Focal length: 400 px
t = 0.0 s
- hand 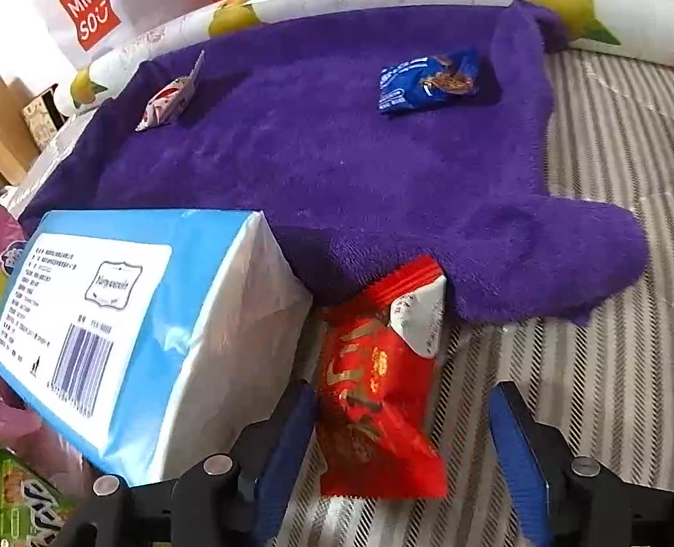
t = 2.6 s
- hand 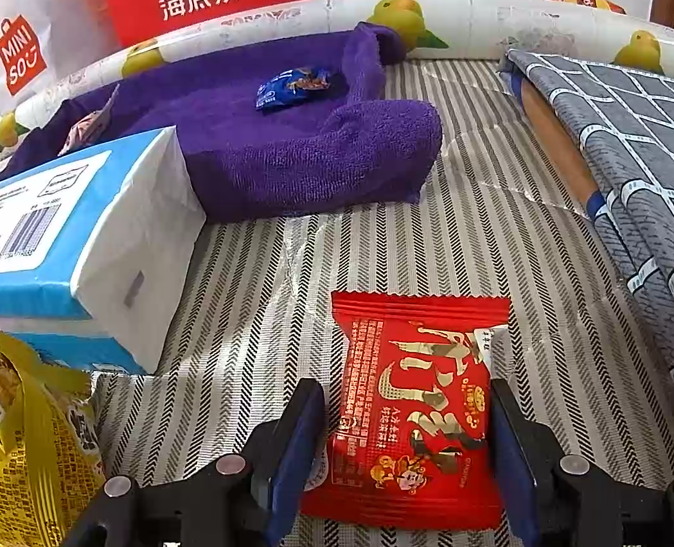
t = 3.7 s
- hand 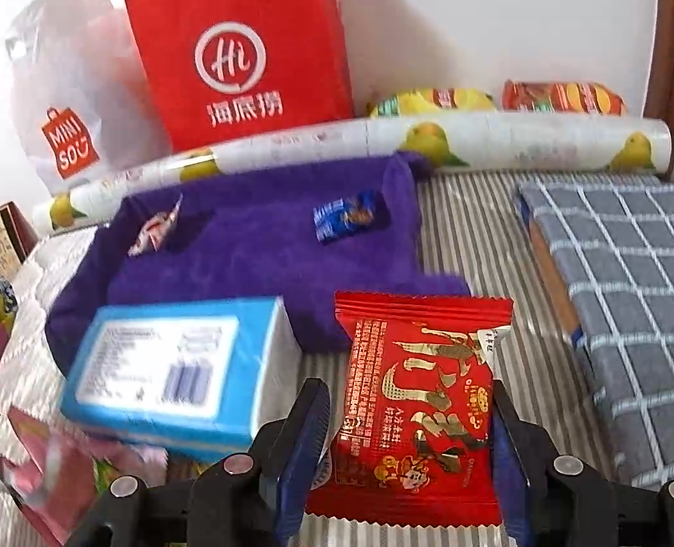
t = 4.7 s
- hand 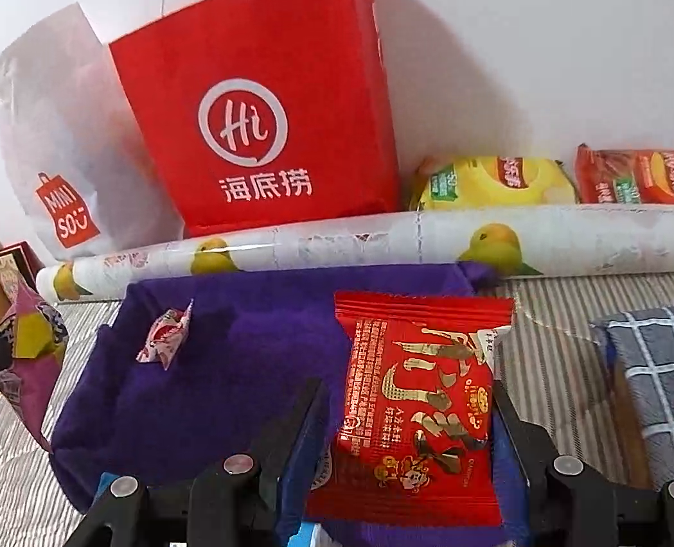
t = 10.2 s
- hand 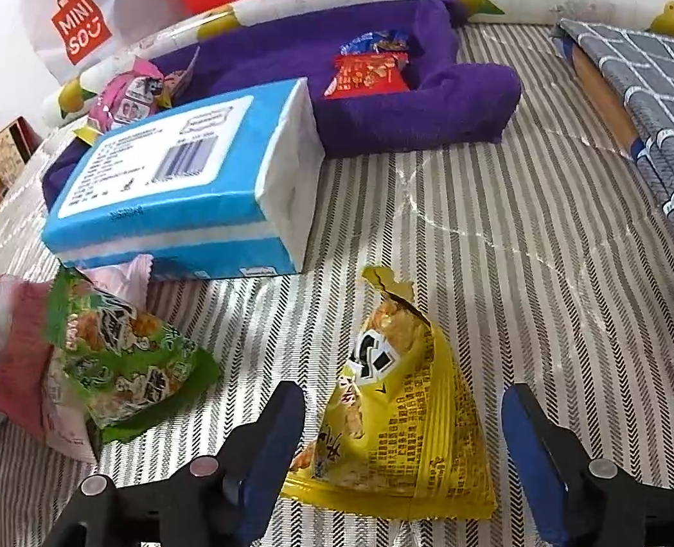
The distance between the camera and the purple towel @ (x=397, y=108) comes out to 19.6 cm.
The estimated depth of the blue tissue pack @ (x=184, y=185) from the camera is 15.4 cm.
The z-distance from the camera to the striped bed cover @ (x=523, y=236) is 16.9 cm.
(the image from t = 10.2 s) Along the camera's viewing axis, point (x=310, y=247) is 19.5 cm out.
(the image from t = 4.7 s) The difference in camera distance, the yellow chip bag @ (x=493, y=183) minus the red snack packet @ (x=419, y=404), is 25.7 cm.
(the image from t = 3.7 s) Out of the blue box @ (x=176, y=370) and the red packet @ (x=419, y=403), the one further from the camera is the blue box.
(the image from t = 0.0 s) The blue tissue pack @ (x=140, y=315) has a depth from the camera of 10.3 cm.
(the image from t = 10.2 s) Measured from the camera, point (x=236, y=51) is 35.9 cm away.
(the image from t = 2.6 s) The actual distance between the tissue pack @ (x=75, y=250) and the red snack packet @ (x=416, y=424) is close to 11.4 cm.
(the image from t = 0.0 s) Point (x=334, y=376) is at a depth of 11.1 cm.
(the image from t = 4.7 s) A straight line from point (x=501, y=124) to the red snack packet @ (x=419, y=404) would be 38.8 cm long.
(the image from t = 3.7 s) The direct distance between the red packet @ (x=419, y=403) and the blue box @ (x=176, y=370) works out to 15.8 cm.
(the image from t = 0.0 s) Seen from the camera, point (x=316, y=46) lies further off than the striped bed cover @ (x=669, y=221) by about 12.8 cm.
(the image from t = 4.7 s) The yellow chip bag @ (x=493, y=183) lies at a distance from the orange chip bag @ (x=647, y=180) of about 17.7 cm.
